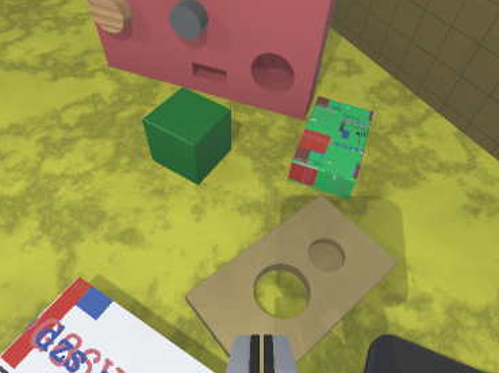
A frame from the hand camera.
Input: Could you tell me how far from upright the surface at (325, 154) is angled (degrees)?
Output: 90°
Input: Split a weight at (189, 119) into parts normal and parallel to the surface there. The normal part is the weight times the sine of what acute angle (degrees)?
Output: 90°
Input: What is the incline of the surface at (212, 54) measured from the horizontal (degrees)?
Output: 90°
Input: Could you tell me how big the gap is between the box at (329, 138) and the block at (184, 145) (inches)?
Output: 2 inches
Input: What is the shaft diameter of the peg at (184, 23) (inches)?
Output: 1 inch
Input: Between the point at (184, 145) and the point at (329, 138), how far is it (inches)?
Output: 4 inches
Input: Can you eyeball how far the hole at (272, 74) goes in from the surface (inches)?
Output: 1 inch
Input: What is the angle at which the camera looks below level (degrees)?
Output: 53°
